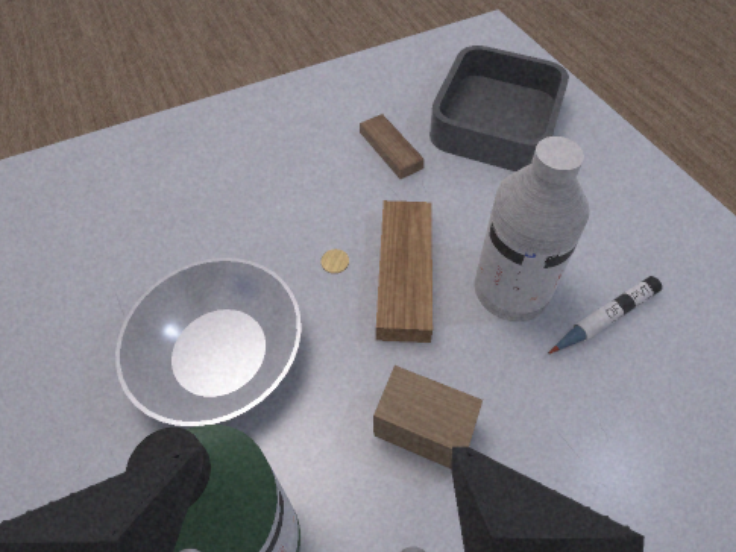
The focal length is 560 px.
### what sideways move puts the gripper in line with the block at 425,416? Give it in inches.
About 1.8 in to the right.

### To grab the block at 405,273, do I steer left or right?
Easy: right.

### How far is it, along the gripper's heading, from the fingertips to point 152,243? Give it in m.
Approx. 0.381 m.

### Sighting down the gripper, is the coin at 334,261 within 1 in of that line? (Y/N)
N

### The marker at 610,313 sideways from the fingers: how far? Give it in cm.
I'd say 20.4 cm to the right.

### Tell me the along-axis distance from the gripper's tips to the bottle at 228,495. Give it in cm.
10.0 cm ahead.

